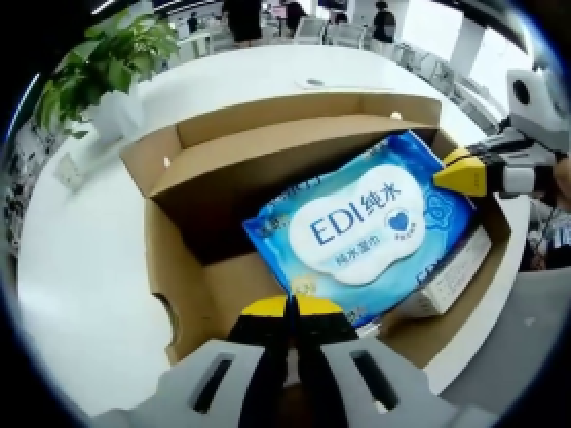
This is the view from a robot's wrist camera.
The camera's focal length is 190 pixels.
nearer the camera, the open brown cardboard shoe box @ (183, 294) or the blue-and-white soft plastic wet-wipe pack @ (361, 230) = open brown cardboard shoe box
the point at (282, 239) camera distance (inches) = 5.2
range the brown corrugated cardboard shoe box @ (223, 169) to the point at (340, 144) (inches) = 3.3
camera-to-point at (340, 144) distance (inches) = 5.2
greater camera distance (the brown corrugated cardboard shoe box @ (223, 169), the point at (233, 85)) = point at (233, 85)
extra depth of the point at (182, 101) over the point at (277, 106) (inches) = 3.9
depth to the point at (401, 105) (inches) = 7.9
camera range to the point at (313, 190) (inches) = 5.5
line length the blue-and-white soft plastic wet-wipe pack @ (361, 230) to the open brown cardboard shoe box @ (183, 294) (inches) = 5.0
